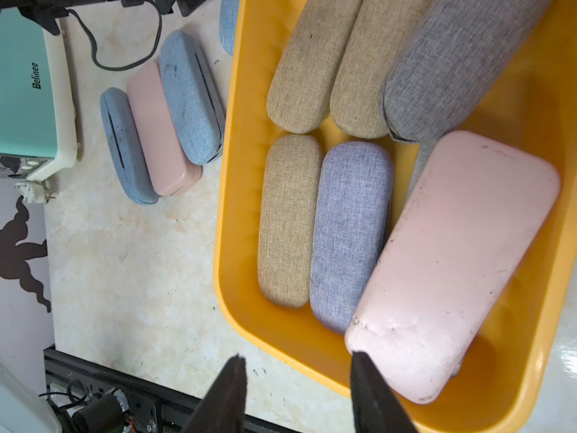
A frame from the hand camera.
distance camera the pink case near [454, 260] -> About 0.185 metres
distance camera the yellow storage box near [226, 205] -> About 0.283 metres
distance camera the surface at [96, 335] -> About 0.563 metres
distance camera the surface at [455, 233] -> About 0.184 metres
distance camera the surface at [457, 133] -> About 0.181 metres
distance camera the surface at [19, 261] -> About 0.652 metres
